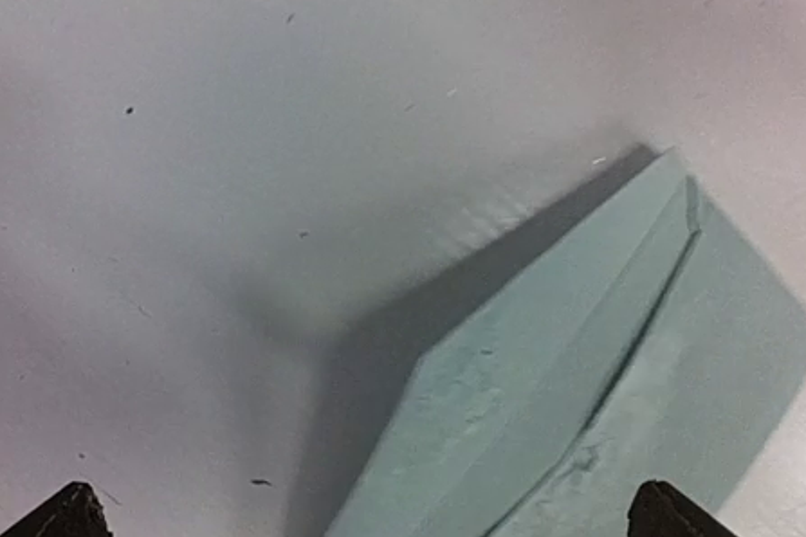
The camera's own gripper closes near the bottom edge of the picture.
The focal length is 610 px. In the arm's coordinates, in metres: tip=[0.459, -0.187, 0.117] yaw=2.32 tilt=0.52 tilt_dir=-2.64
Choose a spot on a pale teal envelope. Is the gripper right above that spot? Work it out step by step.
Pale teal envelope: at (648, 352)
Spot straight below the gripper: (327, 391)
Error right in the picture ≈ 0.120 m
Error up in the picture ≈ 0.007 m
Picture right, in the arm's axes = (cos(yaw), sin(yaw)) = (cos(2.32), sin(2.32)) = (-0.681, 0.732)
Picture up, in the arm's axes = (-sin(yaw), cos(yaw)) = (-0.732, -0.681)
Move = error right × picture right + error up × picture up = 0.120 × (-0.681, 0.732) + 0.007 × (-0.732, -0.681) = (-0.087, 0.083) m
Goal = tip + move = (0.459, -0.187) + (-0.087, 0.083) = (0.372, -0.104) m
Length of the move = √((-0.087)² + 0.083²) = 0.120 m
Lined up (within 0.02 m)? 0.120 ≥ 0.02, so no
